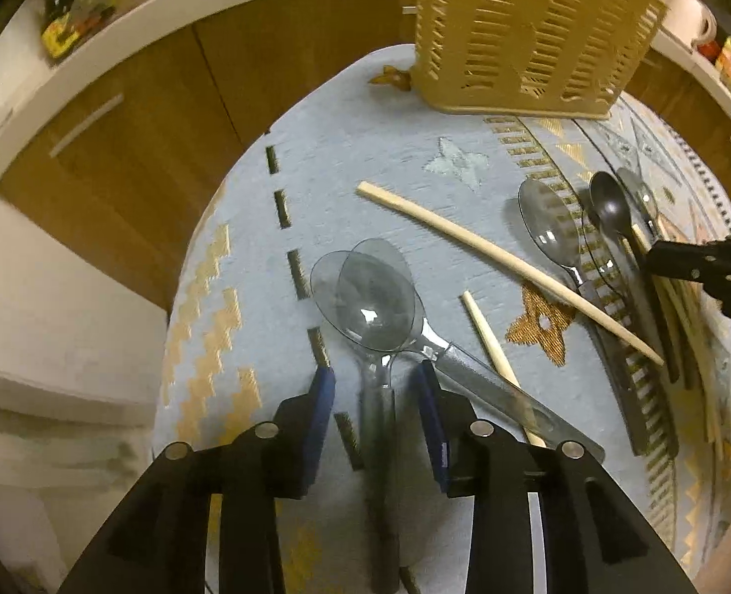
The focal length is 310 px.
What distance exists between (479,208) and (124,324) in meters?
0.69

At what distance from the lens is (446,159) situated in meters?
0.16

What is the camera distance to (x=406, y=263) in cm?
13.7

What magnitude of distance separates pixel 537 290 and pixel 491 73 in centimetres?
13.6

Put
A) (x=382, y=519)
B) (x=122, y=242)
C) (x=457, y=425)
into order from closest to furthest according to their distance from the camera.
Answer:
(x=457, y=425) → (x=382, y=519) → (x=122, y=242)

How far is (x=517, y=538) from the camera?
41 mm

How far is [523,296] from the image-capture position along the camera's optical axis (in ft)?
0.42

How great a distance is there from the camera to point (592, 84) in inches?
5.17

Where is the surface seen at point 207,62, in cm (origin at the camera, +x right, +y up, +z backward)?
(-16.9, 24.4, -21.8)

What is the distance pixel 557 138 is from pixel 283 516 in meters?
0.27

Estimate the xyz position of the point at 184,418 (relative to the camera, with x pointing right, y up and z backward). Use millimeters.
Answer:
(-86, -57, -119)

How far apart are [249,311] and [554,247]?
6.05 inches

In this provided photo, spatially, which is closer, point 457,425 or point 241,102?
point 457,425

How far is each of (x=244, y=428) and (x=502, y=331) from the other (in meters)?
0.12

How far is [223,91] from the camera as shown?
0.857 ft

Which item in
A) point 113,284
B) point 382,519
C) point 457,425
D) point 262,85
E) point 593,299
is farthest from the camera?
point 113,284

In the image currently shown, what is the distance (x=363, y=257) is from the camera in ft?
0.44

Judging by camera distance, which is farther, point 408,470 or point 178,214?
point 178,214

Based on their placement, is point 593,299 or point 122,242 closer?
point 593,299

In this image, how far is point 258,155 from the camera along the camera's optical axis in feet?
0.54

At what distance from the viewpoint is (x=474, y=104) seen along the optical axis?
166mm

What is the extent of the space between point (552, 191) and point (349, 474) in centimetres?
18.0

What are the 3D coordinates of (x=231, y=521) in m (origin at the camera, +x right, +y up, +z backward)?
(-0.029, -0.048, -0.048)
